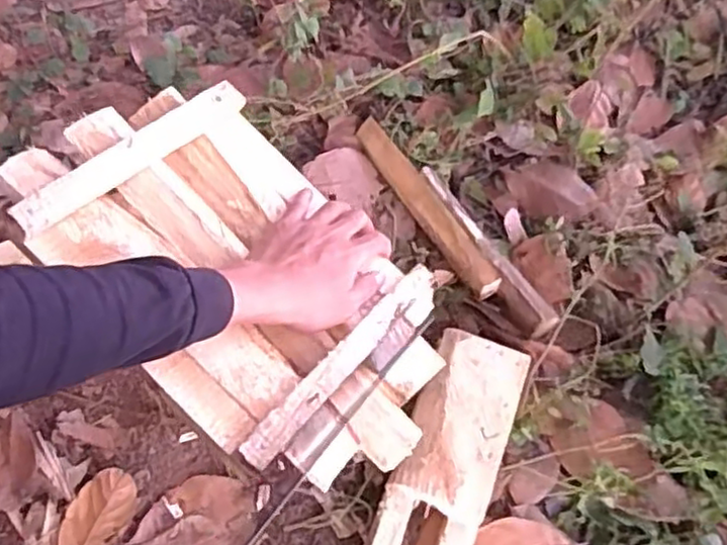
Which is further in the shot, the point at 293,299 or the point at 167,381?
the point at 293,299

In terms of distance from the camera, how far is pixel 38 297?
390mm

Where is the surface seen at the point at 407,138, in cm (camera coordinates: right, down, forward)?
(5.1, -16.9, 92.4)

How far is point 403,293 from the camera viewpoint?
62.8 centimetres

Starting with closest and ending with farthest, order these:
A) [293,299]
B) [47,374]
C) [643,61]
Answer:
1. [47,374]
2. [293,299]
3. [643,61]

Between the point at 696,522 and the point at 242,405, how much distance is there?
50.5 cm

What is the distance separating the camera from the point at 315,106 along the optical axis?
35.35 inches

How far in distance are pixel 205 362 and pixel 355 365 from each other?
0.389 feet

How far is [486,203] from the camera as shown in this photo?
0.939 meters

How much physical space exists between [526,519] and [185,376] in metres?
0.426

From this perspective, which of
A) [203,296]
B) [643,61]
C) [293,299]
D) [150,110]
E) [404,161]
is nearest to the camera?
[203,296]

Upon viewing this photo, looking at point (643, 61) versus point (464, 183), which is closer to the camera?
point (464, 183)

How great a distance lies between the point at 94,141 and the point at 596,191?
61.6cm

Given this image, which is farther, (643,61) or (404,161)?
(643,61)

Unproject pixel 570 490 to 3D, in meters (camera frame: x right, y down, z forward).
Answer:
(0.209, 0.228, 0.796)

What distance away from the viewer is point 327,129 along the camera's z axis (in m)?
0.952

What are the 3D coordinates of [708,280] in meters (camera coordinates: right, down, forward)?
(0.398, 0.010, 0.934)

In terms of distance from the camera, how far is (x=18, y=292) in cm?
38.3

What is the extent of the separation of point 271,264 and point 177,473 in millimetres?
306

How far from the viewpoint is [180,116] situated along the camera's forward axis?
620 millimetres

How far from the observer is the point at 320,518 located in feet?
2.433

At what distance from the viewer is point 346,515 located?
745mm

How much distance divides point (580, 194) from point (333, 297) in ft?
1.492
